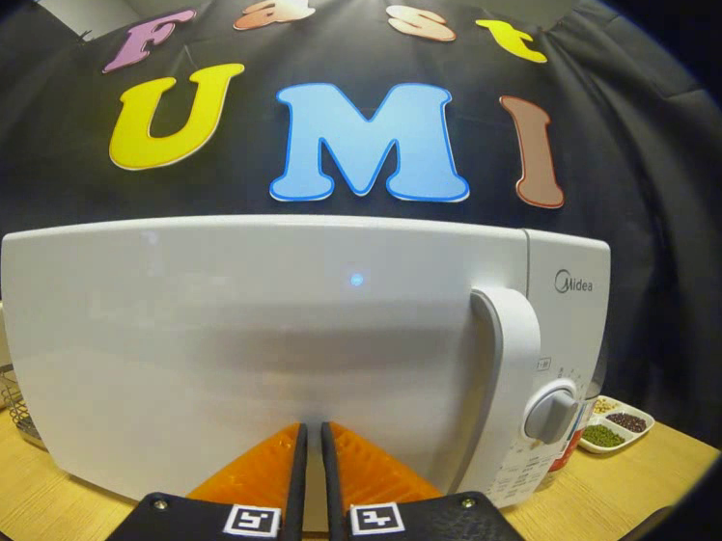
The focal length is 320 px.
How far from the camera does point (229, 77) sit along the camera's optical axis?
1.677 ft

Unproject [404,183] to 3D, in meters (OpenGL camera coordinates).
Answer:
(0.077, 0.169, -0.517)

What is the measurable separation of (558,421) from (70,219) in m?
0.836

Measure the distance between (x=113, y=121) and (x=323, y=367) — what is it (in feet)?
2.575

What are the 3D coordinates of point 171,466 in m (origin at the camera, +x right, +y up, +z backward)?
(-0.110, -0.134, -0.128)

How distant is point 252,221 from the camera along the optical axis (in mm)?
129

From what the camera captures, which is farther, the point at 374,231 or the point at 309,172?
the point at 309,172

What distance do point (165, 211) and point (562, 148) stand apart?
84.7 cm

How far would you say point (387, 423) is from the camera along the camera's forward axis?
0.451ft

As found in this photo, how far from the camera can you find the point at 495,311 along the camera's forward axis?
12.1 cm

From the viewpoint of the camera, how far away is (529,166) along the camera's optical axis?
0.550 meters

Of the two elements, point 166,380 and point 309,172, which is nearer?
point 166,380

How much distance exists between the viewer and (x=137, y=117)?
1.590 feet

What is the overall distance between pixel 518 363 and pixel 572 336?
0.221 ft

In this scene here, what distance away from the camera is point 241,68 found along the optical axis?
0.515 m

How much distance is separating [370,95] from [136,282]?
1.896 feet

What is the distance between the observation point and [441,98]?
1.750 feet

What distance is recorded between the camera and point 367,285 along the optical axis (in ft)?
0.443

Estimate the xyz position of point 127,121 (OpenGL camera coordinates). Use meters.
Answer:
(-0.490, 0.401, -0.482)

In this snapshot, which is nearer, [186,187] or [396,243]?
[396,243]

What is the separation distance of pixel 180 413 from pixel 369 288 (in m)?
0.121
